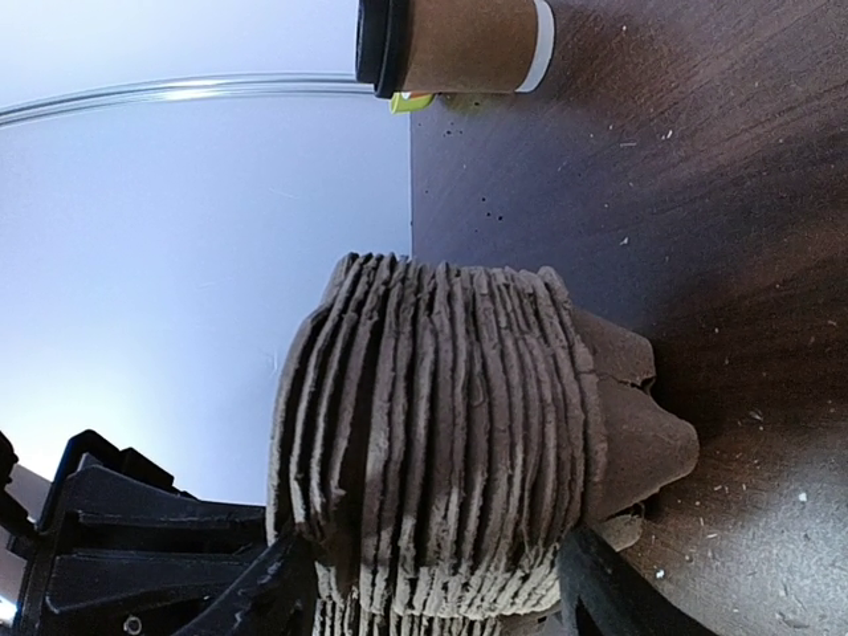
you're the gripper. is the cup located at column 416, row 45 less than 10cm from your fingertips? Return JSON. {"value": false}
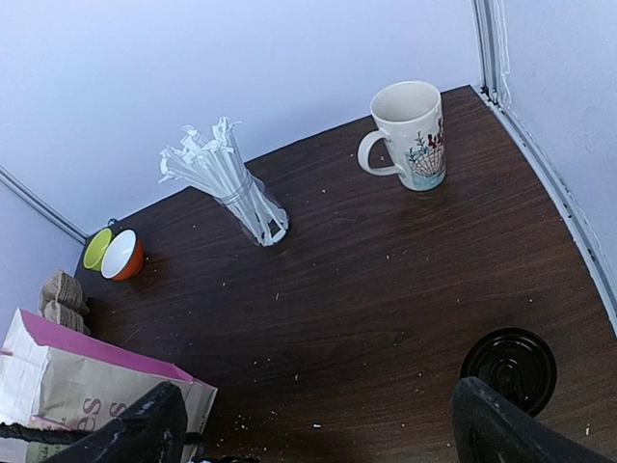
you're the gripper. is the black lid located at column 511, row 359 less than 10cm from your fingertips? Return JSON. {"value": false}
